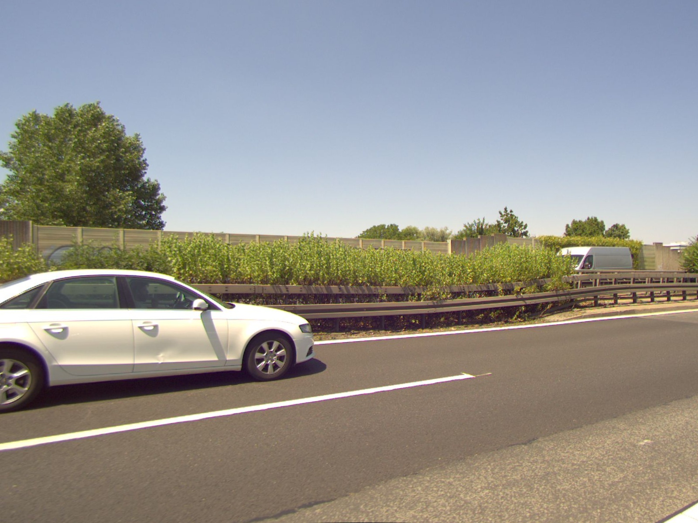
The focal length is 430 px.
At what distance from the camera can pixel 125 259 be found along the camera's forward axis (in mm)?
8621

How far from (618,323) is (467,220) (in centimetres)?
3308

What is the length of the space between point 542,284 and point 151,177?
33.9 m

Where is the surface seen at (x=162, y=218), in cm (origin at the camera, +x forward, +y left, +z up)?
(3801, 1610, 362)

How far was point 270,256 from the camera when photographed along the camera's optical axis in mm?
9857

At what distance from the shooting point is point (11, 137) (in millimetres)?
31565

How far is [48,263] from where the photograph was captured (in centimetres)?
792

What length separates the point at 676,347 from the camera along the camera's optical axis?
319 inches

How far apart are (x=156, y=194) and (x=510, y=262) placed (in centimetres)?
3251

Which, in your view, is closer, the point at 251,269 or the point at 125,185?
the point at 251,269

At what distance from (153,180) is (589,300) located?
34404 mm

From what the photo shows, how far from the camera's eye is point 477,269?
12679 mm

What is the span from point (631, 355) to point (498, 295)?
5325 millimetres

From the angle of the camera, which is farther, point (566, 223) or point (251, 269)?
point (566, 223)

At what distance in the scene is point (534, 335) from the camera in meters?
9.49

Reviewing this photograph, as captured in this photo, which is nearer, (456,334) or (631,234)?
(456,334)

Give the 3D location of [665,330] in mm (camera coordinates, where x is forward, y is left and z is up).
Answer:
(10094, -7701, -1615)

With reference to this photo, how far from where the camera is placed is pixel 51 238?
78.5 feet

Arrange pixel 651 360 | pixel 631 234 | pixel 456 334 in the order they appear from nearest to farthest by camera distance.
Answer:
pixel 651 360 → pixel 456 334 → pixel 631 234

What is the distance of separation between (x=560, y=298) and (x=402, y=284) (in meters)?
7.28

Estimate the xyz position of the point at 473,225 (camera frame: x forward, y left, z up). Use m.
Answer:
(43.46, -12.84, 3.57)

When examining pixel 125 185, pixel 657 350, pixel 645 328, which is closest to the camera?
pixel 657 350

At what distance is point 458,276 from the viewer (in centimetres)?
1252
